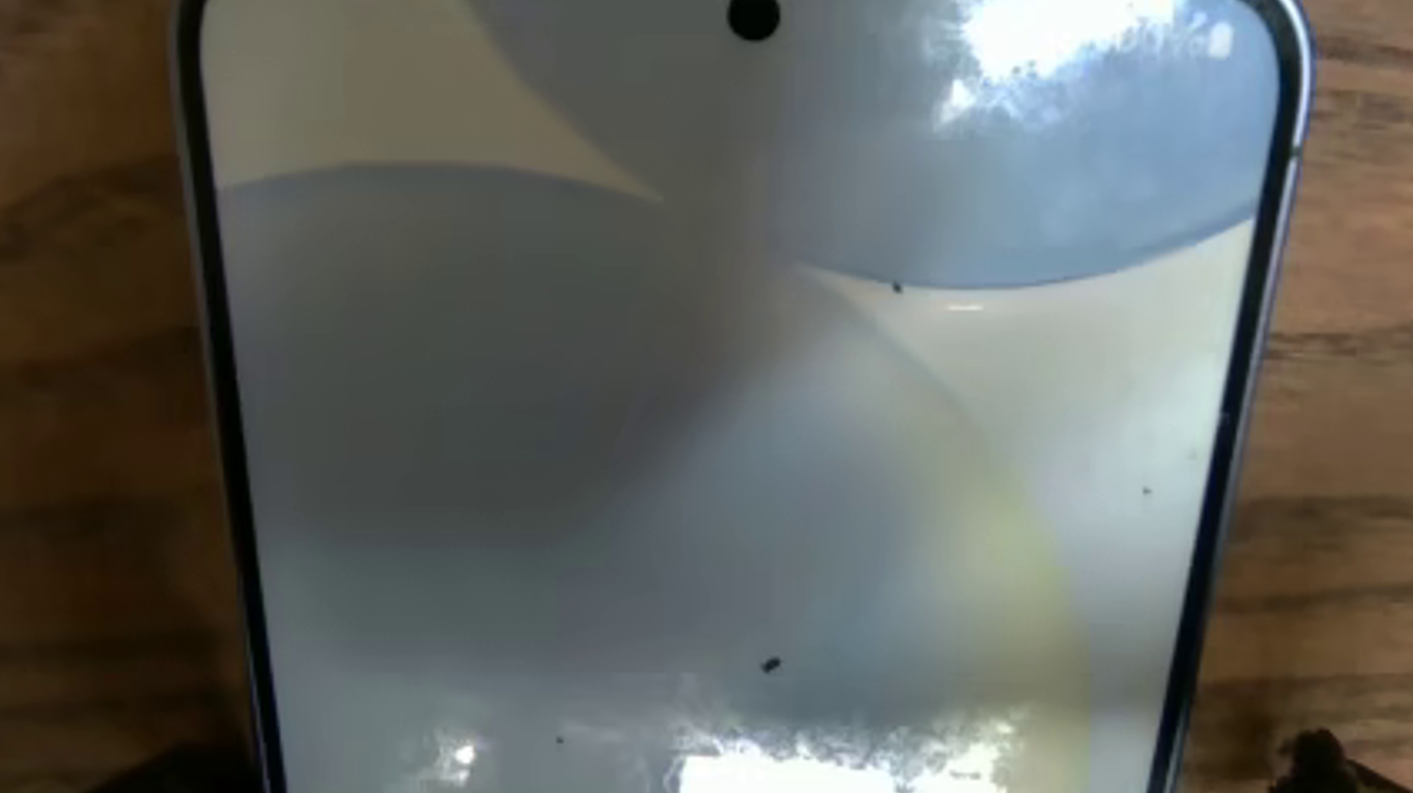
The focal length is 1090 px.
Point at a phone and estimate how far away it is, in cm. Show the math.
Pixel: (738, 234)
Edge pixels: (224, 464), (1234, 464)
Size in pixels = 1234 − 224 = 1010 px
True size ≈ 7.5 cm
Depth = focal length × true size / size in pixels = 1090 × 7.5 / 1010 = 8.1 cm
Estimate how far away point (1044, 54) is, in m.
0.07
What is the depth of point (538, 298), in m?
0.08
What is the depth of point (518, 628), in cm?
8.4
